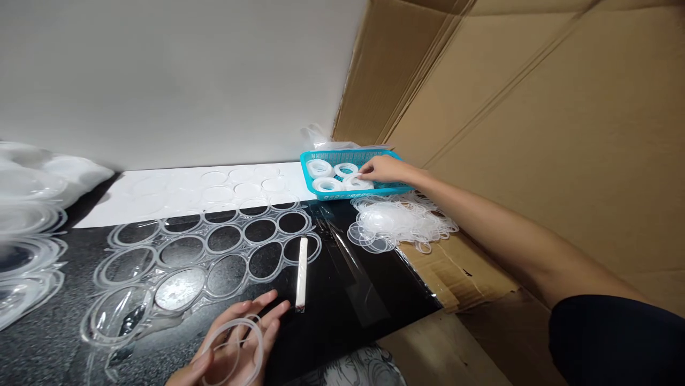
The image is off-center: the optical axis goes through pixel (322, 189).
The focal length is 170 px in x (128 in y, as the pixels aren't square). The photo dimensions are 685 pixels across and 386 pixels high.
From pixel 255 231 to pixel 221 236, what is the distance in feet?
0.189

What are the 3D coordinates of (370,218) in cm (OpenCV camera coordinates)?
(10.2, 8.2, 35.3)

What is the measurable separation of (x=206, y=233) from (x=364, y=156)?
0.461m

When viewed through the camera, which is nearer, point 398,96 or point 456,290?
point 456,290

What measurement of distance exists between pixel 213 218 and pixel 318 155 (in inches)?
12.62

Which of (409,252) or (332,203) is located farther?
(332,203)

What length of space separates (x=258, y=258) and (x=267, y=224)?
8.0cm

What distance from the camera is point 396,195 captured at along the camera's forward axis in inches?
16.92

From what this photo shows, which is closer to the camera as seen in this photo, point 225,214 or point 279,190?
point 225,214

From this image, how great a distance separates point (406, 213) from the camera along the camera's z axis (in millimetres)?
351

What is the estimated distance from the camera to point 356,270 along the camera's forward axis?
0.283 meters

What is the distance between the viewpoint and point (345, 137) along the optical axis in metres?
0.485

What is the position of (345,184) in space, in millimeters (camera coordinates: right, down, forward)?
(58, -15, 407)

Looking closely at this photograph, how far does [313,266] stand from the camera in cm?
28.0

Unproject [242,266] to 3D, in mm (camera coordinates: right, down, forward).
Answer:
(-127, 162, 266)

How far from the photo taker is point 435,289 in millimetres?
273

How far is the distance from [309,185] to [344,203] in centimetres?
10.7

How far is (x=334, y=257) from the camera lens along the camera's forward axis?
0.971 feet

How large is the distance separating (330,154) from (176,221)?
39.7 centimetres

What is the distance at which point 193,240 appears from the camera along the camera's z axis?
28.9 centimetres

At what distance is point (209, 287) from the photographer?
23.9 centimetres
